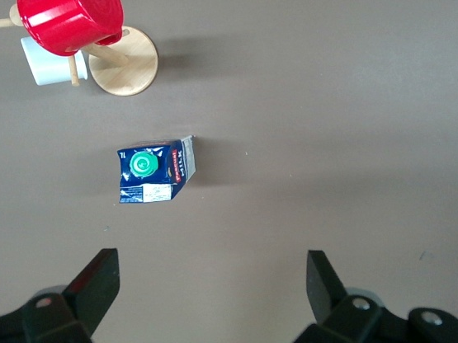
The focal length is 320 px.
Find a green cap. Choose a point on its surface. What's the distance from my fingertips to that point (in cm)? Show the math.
Where the fingertips would meet: pixel (212, 269), depth ≈ 16.4 cm
Green cap: pixel (144, 162), depth ≈ 41.0 cm
Ahead = object depth - fingertip depth = 41.0 - 16.4 = 24.6 cm
Right of the fingertips ≈ -10.3 cm
Down from the fingertips ≈ -4.5 cm
Distance = √(ahead² + right² + down²) = √(24.6² + (-10.3)² + (-4.5)²) = 27.0 cm
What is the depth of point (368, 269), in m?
0.632
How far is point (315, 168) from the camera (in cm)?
60.9
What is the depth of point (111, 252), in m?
0.143
